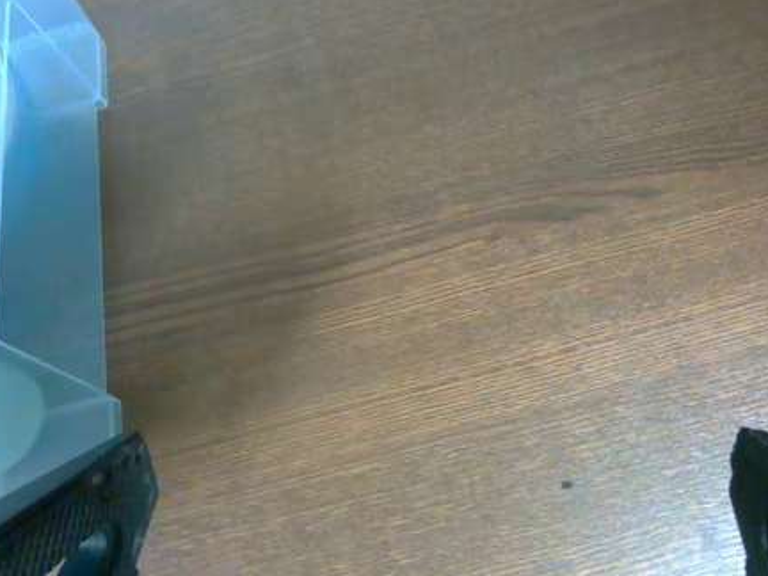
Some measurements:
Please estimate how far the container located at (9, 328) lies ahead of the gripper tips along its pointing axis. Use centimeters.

The container located at (9, 328) is 13.3 cm ahead.

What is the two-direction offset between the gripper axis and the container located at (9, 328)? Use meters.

It's 0.177 m left and 0.057 m down in the gripper's frame.

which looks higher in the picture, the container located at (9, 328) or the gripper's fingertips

The container located at (9, 328) is higher in the picture.

